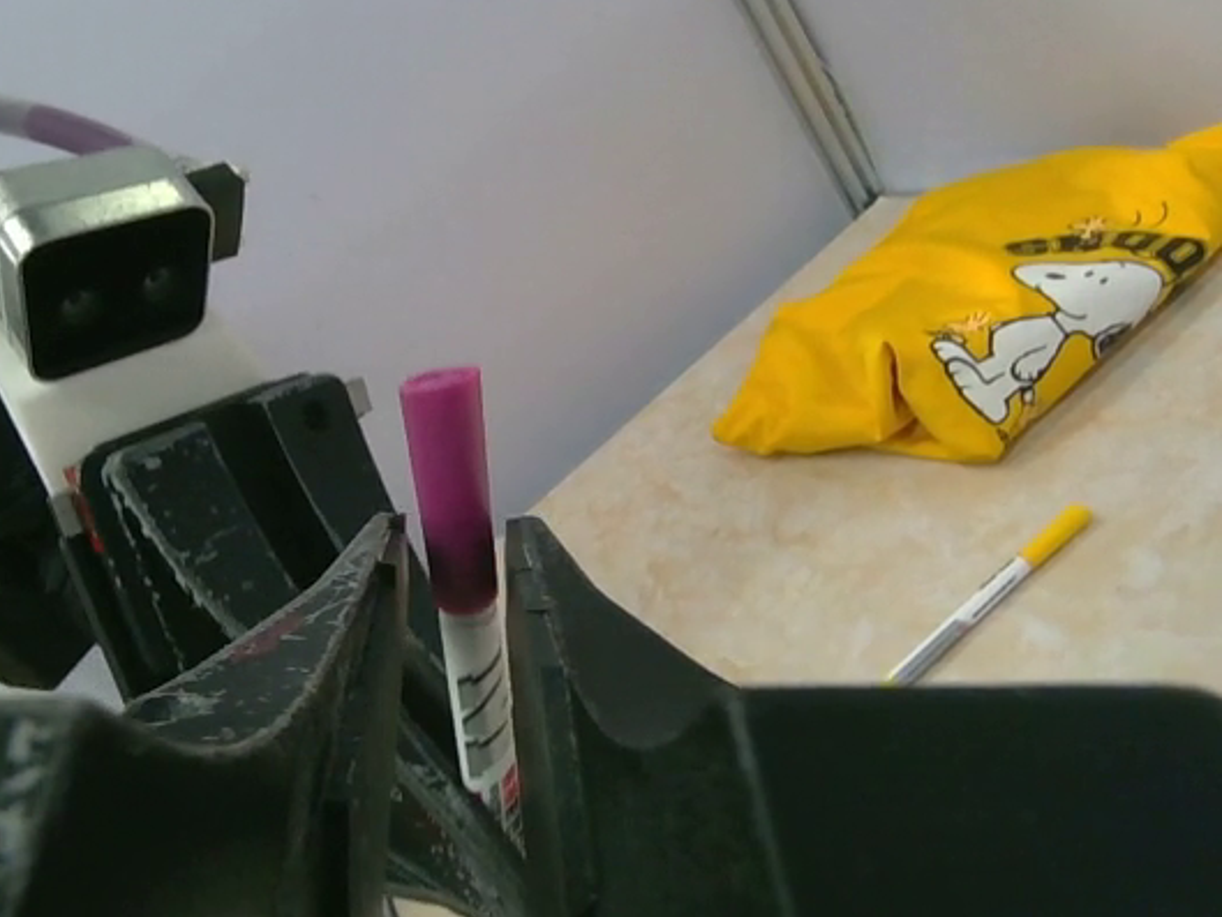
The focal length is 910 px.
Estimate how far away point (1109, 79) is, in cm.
64.4
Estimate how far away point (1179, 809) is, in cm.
3.2
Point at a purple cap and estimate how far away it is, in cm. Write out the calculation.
Position in the image: (444, 398)
Opposite edges: (417, 494), (489, 488)
Span in the image = √((489 − 417)² + (494 − 488)²) = 72 px
Actual span ≈ 1.1 cm
Distance from the camera = focal length × actual span ÷ span in the image = 910 × 1.1 ÷ 72 = 13.9 cm
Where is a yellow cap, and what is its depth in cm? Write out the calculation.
Position in the image: (1075, 518)
Opposite edges: (1028, 561), (1086, 508)
Span in the image = √((1086 − 1028)² + (561 − 508)²) = 79 px
Actual span ≈ 4.2 cm
Distance from the camera = focal length × actual span ÷ span in the image = 910 × 4.2 ÷ 79 = 48.4 cm
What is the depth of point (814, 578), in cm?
54.9
